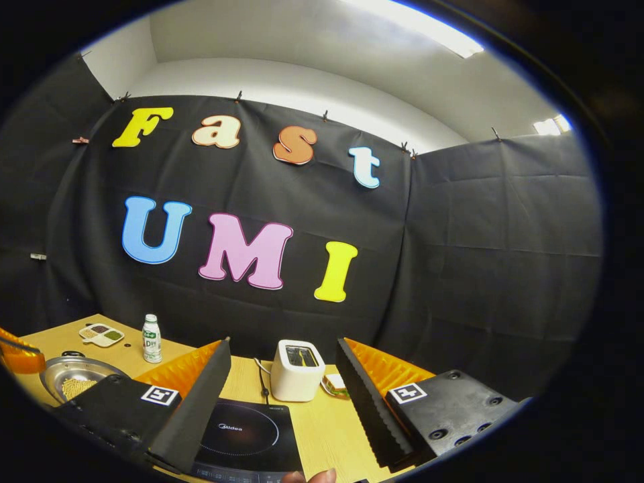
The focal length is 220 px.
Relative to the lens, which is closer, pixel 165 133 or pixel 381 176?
pixel 165 133

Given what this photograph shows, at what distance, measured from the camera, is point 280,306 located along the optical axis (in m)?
0.952

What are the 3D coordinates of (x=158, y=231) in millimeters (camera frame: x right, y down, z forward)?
(-721, -56, 762)

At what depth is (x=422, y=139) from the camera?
5.288 ft

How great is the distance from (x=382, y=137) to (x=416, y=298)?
4.233 feet

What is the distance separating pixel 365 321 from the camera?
109.5 centimetres

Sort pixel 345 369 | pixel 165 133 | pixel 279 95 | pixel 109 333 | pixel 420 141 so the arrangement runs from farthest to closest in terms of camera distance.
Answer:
pixel 420 141 > pixel 279 95 > pixel 165 133 > pixel 109 333 > pixel 345 369

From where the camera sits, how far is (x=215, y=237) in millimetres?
885

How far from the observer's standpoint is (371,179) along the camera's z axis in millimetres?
1230

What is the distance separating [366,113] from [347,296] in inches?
61.02

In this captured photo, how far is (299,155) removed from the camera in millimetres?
1097

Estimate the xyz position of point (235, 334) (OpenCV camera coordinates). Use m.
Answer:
(-0.391, 0.499, 0.867)

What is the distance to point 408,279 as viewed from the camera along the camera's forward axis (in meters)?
1.131

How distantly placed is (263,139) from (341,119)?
69.4cm

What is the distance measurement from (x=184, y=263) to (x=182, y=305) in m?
0.223

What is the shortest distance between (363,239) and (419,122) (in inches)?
62.55

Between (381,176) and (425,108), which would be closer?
(381,176)

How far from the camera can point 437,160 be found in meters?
1.215

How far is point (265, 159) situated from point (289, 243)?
1.666 ft

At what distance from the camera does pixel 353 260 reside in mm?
1105

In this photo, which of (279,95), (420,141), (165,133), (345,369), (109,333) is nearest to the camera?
(345,369)

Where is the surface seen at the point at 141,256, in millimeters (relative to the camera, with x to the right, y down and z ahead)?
(-787, 72, 709)

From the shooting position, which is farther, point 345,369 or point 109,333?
point 109,333
